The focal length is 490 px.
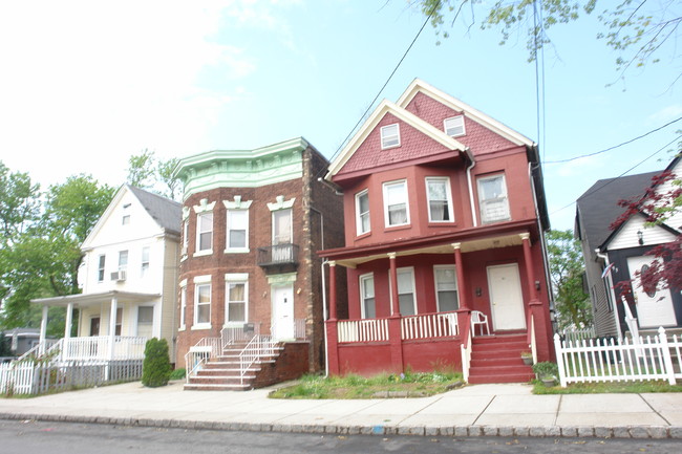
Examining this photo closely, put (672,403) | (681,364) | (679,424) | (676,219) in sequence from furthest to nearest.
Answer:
(676,219) → (681,364) → (672,403) → (679,424)

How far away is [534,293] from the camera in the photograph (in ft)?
43.0

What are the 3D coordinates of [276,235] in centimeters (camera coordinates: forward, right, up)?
(2034, -265, -35)

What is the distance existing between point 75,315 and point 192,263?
24.8 metres

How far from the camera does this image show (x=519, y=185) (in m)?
16.0

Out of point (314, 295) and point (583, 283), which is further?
point (583, 283)

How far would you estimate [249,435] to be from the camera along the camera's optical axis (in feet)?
26.4

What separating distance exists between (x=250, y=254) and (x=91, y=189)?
58.3 feet

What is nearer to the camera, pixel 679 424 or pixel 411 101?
pixel 679 424

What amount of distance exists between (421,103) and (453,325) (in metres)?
9.03

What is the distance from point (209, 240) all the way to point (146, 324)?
6.86 m

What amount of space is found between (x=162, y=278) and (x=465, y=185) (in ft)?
51.7

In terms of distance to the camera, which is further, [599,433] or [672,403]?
[672,403]

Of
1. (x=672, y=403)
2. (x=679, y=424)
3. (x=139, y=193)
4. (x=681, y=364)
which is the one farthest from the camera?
(x=139, y=193)

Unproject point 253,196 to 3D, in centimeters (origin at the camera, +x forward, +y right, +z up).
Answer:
(2112, -374, 130)

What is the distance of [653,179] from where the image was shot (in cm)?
1095

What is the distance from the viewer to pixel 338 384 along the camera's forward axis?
536 inches

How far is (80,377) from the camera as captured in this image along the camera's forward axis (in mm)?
18672

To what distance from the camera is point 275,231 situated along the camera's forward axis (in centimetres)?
2039

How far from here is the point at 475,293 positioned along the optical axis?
15930 millimetres

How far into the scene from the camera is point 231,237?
20.9 m

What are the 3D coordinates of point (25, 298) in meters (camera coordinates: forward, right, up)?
(29.81, -19.00, -4.30)

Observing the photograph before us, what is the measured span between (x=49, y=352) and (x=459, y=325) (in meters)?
17.3
